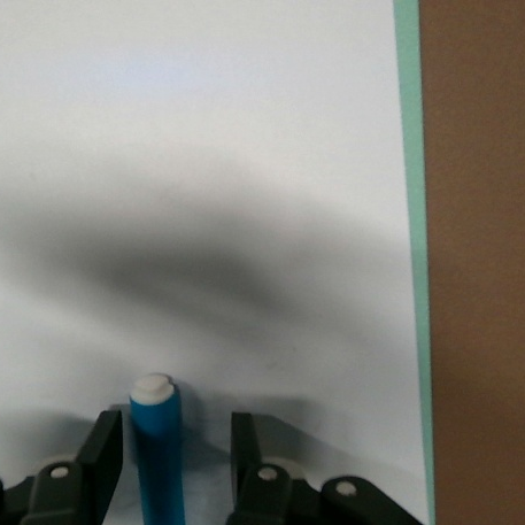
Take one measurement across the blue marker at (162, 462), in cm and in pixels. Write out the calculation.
True size ≈ 1.7 cm
Edge pixels: (135, 465), (183, 461)
Size in pixels = √((183 − 135)² + (465 − 461)²) = 48 px
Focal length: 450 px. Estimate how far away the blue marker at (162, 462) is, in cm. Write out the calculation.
Distance from the camera = focal length × true size ÷ size in pixels = 450 × 1.7 ÷ 48 = 15.9 cm
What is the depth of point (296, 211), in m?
0.15
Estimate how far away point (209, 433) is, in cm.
16.6
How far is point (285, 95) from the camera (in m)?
0.15
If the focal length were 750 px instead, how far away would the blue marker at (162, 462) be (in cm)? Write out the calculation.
Distance from the camera = focal length × true size ÷ size in pixels = 750 × 1.7 ÷ 48 = 26.6 cm
